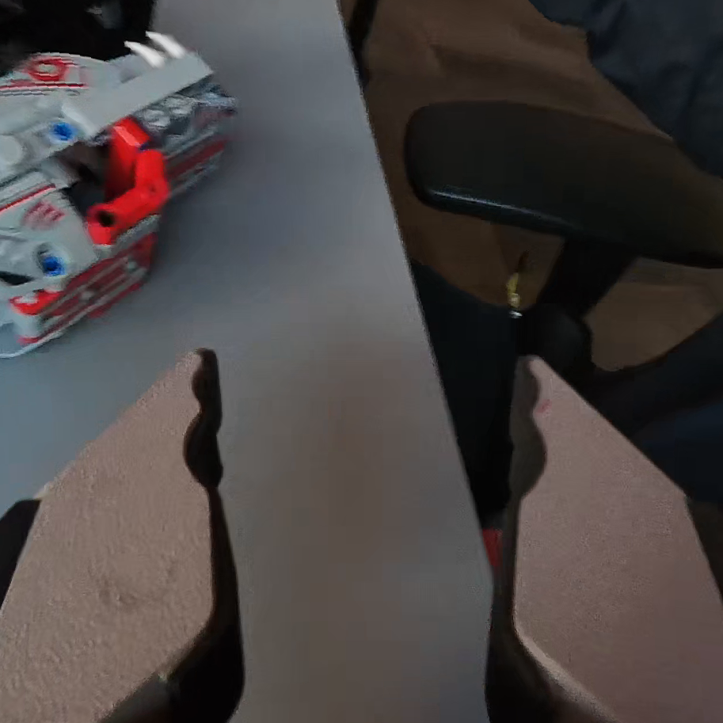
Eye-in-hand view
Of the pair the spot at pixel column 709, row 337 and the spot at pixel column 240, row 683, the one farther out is the spot at pixel column 709, row 337.
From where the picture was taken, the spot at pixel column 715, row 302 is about 147.3 cm away.
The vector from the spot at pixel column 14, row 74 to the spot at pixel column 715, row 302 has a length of 158.6 cm.
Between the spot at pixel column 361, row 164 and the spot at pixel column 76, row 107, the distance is 13.7 cm.
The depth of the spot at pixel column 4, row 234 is 15.5 cm.
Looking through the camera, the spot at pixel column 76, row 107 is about 17.3 cm away.
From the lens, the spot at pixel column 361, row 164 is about 28.7 cm away.
